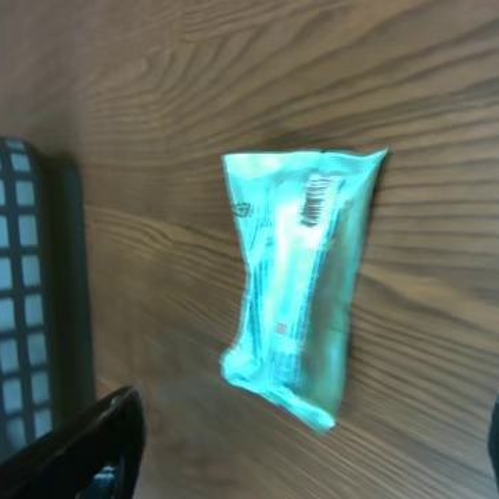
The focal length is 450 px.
Give the end-effector-frame move to the teal packet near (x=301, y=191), all three parts. Answer in a sentence.
Answer: The fingertips will meet the teal packet after a gripper-frame move of 0.7 cm left, 1.0 cm up and 12.2 cm forward.
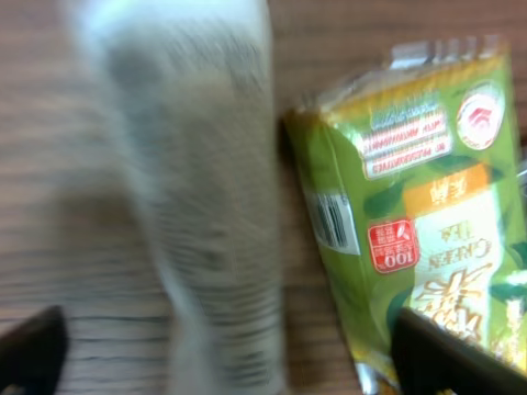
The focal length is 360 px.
Give the end-effector-frame move to the green packet, all three parts. Answer in a sentence.
Answer: The fingertips will meet the green packet after a gripper-frame move of 5.0 cm right, 4.4 cm up and 2.7 cm forward.
